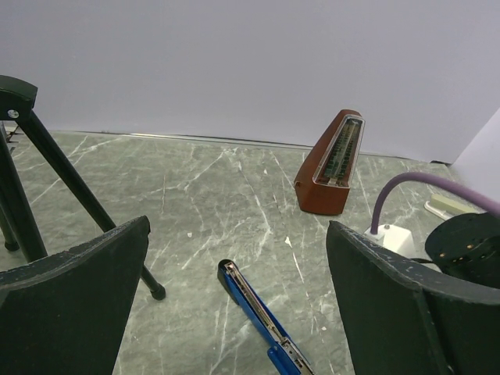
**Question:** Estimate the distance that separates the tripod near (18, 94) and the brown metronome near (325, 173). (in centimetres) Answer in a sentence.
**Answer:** The 3D distance between the tripod near (18, 94) and the brown metronome near (325, 173) comes to 49.5 centimetres.

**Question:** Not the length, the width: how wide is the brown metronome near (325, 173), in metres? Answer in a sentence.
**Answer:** The brown metronome near (325, 173) is roughly 0.097 metres across.

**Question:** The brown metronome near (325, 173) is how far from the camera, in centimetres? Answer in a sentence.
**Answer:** The brown metronome near (325, 173) lies at roughly 59.0 centimetres from the camera.

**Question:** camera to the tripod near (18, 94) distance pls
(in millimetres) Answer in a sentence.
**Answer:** The tripod near (18, 94) is at a depth of 194 millimetres.

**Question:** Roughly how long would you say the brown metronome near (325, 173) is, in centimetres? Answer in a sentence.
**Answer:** A ruler laid along the brown metronome near (325, 173) would read about 20.4 centimetres.

